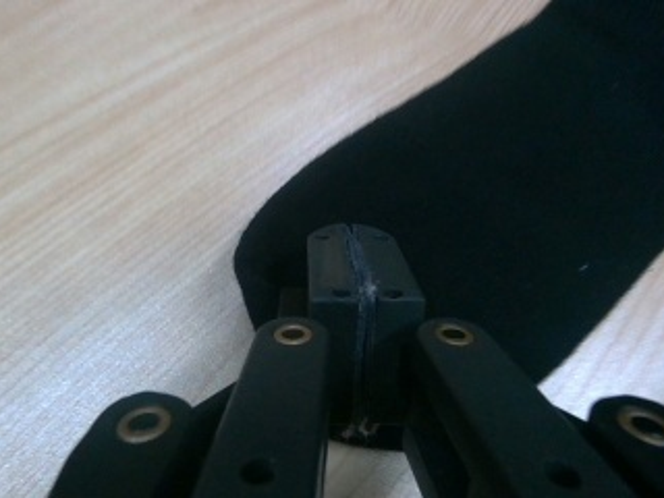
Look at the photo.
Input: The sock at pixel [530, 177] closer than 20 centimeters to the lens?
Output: Yes
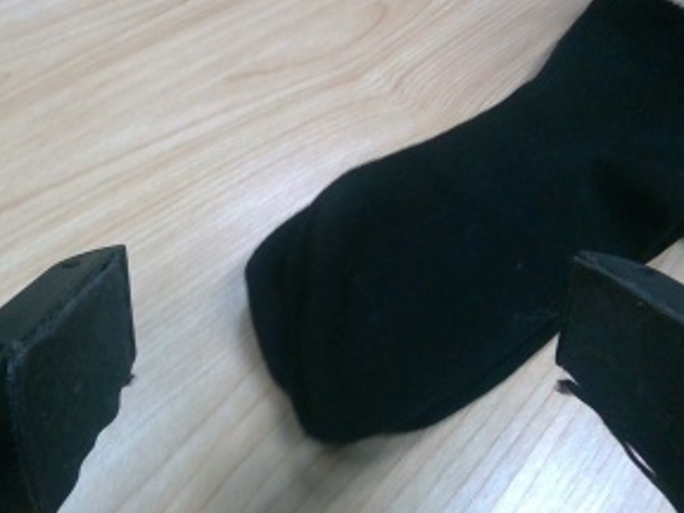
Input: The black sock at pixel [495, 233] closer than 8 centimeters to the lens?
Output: No
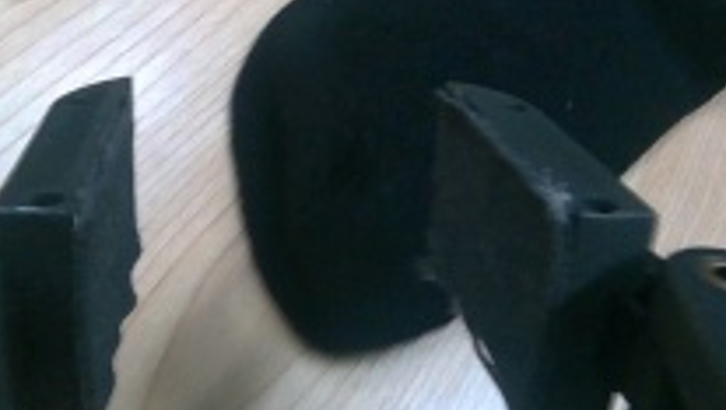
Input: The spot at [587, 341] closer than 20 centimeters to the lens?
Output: Yes
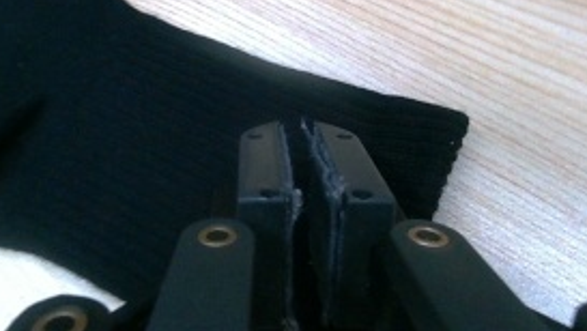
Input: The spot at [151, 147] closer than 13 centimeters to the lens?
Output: Yes
